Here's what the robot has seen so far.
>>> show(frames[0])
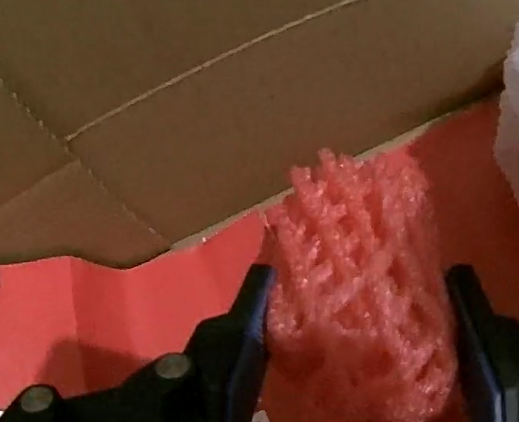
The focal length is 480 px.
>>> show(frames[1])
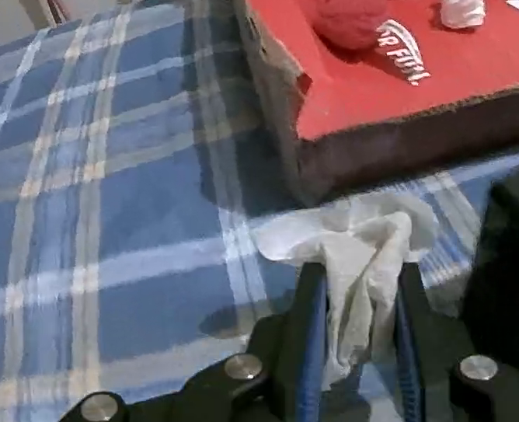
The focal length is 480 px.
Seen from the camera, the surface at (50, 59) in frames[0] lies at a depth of 109 mm.
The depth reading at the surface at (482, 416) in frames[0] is 73 mm.
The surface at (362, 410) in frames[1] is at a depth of 132 mm.
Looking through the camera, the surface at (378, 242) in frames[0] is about 98 mm away.
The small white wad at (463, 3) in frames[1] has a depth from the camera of 243 mm.
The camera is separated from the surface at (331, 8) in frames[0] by 120 mm.
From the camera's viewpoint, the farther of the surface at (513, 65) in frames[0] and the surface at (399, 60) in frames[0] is the surface at (399, 60) in frames[0].
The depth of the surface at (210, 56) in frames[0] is 123 mm.
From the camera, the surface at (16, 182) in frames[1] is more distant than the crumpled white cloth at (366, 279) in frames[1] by 122 mm.
